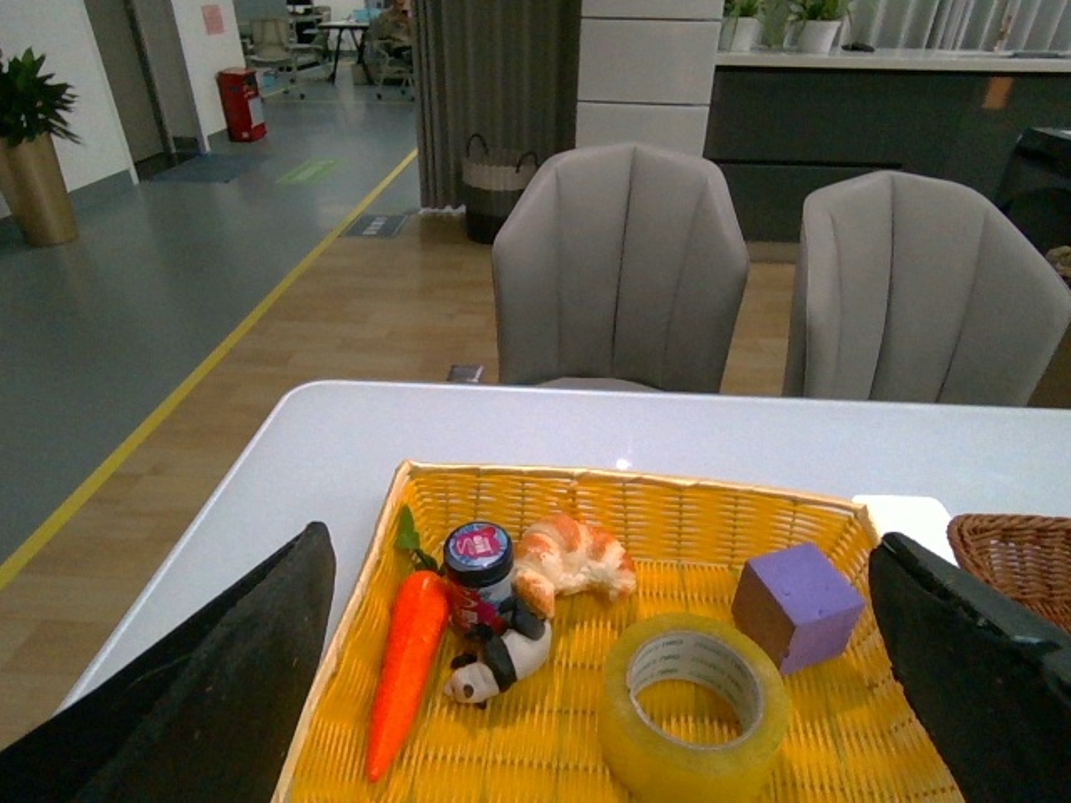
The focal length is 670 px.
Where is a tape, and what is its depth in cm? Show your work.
Location: (670, 762)
Edges: (601, 709), (787, 709)
Size in the image = 787 - 601 = 186 px
Actual size ~ 10.6 cm
Distance from the camera = focal length * actual size / size in the image = 670 * 10.6 / 186 = 38.2 cm
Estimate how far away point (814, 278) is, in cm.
95.0
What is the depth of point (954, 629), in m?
0.08
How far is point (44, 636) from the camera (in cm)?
130.4
